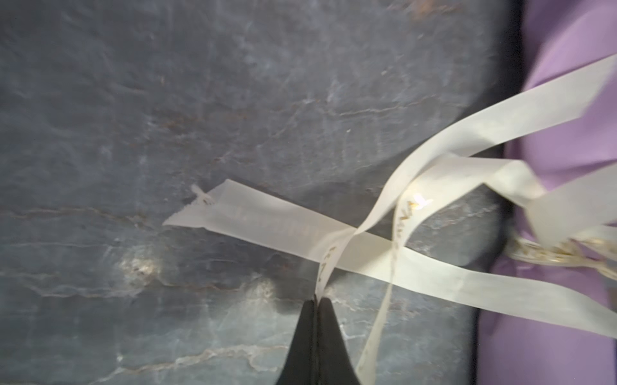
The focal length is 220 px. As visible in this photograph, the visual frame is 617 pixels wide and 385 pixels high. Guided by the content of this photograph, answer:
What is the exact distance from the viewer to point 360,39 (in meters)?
0.12

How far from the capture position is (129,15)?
0.274ft

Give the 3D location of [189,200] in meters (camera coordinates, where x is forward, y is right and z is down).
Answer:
(0.099, -0.057, 0.005)

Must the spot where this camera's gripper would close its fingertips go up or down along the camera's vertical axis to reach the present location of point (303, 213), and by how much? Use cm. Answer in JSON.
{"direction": "up", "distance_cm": 3.8}

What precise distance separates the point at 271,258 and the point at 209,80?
86 mm

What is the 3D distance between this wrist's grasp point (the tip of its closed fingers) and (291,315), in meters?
0.04

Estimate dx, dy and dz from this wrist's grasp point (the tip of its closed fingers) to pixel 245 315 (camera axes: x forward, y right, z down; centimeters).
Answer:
(2.3, -3.5, 1.3)

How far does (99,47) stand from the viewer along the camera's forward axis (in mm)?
82

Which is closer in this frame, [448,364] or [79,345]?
[79,345]

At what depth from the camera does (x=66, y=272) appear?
8.7 cm

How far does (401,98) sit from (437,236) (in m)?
0.10

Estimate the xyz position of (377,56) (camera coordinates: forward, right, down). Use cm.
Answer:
(12.5, 3.8, -7.2)

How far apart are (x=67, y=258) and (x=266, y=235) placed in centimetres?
7.9

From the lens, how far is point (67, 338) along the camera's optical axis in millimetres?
90

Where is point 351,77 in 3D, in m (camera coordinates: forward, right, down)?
(0.120, 0.021, -0.058)

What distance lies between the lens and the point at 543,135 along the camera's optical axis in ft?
0.47

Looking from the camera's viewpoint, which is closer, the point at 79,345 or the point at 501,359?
the point at 79,345

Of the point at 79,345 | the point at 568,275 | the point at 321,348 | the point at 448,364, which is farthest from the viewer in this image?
the point at 448,364

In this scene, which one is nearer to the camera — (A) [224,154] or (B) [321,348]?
(B) [321,348]

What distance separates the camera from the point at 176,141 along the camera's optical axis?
9.5 cm

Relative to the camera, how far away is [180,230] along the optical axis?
3.93 inches

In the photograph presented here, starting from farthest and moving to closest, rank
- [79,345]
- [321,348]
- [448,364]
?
[448,364]
[79,345]
[321,348]

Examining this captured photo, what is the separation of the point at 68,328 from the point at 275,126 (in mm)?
119

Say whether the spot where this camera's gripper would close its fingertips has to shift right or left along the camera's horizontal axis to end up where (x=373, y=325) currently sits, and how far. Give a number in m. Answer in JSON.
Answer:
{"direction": "right", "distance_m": 0.043}

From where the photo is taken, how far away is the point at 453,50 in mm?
144

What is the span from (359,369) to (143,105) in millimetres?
192

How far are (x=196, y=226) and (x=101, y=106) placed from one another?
0.06 m
